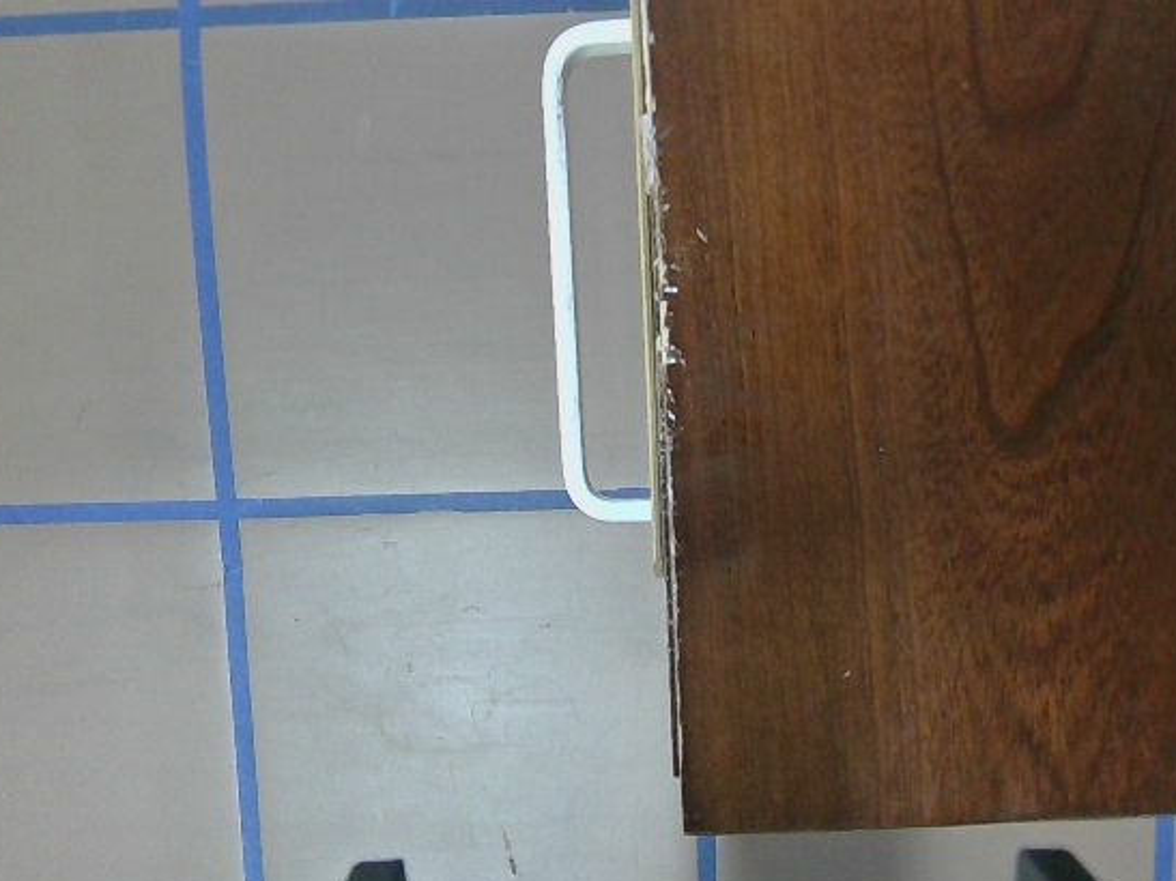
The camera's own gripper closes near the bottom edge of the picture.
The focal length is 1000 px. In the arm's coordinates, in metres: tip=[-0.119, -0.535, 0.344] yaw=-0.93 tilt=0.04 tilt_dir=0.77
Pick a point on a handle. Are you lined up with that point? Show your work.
Handle: at (594, 37)
Where the gripper would land: (675, 680)
Offset right in the image ≈ -0.021 m
Offset up in the image ≈ 0.206 m
Image right, in the arm's axes = (cos(yaw), sin(yaw)) = (cos(-0.93), sin(-0.93)) = (0.598, -0.802)
Image up, in the arm's axes = (-sin(yaw), cos(yaw)) = (0.802, 0.598)
Move = offset right * image right + offset up * image up = -0.021 * (0.598, -0.802) + 0.206 * (0.802, 0.598) = (0.153, 0.140) m
Target = tip + move = (-0.119, -0.535) + (0.153, 0.140) = (0.034, -0.395) m
Length of the move = sqrt(0.153^2 + 0.140^2) = 0.207 m
Lined up (within 0.02 m)? 0.207 >= 0.02, so no
